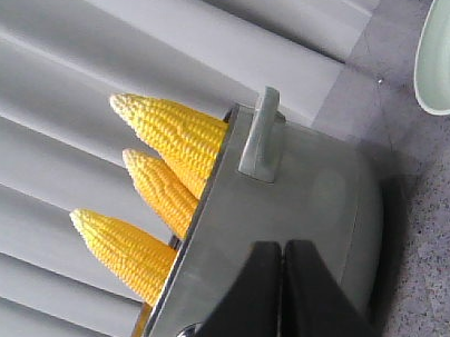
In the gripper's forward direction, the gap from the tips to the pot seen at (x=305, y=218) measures 20.7 cm.
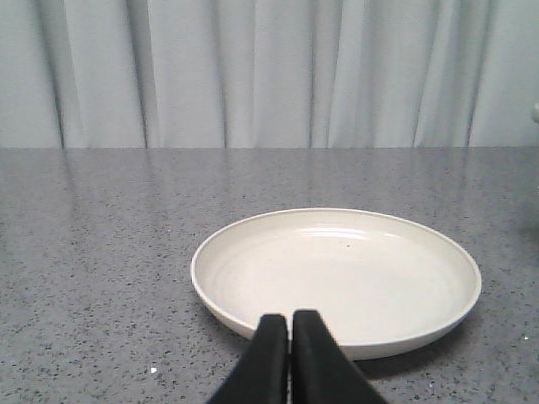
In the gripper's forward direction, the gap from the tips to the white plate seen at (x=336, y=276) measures 22.8 cm.
